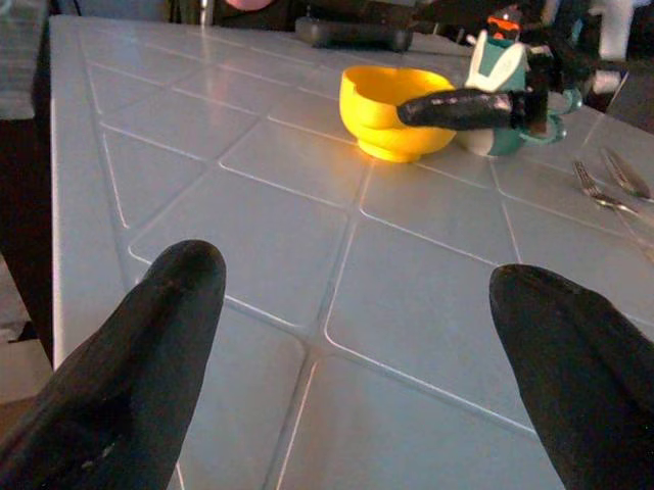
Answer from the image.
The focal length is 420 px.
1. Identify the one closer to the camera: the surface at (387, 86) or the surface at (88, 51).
the surface at (387, 86)
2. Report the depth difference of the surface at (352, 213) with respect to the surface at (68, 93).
-7.8 cm
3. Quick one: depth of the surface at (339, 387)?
16.1 cm
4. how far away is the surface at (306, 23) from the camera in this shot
60.5 cm
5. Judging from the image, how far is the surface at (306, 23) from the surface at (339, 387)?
58.4 cm
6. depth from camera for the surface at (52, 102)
32.5 cm
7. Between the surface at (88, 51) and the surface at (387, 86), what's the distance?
32.1 cm
